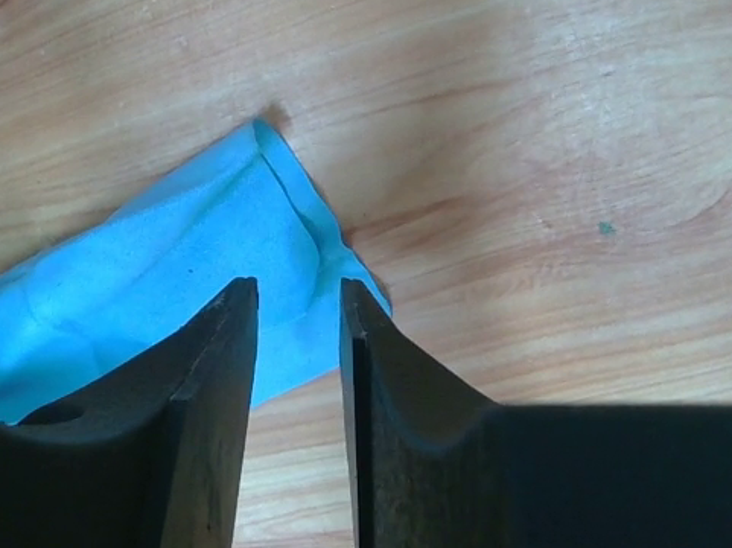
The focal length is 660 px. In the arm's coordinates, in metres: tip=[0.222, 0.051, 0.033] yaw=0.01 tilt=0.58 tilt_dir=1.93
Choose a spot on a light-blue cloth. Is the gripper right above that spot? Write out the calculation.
Light-blue cloth: pixel (232, 221)
Going straight down, the gripper lands at: (316, 264)
Offset right in the picture: about -0.021 m
Offset up in the picture: about 0.011 m
Picture right, in the arm's axes = (cos(yaw), sin(yaw)) = (cos(0.01), sin(0.01)) = (1.000, 0.010)
Picture up, in the arm's axes = (-sin(yaw), cos(yaw)) = (-0.010, 1.000)
Move = offset right * picture right + offset up * picture up = -0.021 * (1.000, 0.010) + 0.011 * (-0.010, 1.000) = (-0.021, 0.011) m
Goal = tip + move = (0.222, 0.051) + (-0.021, 0.011) = (0.201, 0.062) m
Distance to move = sqrt((-0.021)^2 + 0.011^2) = 0.024 m
Lined up (within 0.02 m)? 0.024 >= 0.02, so no
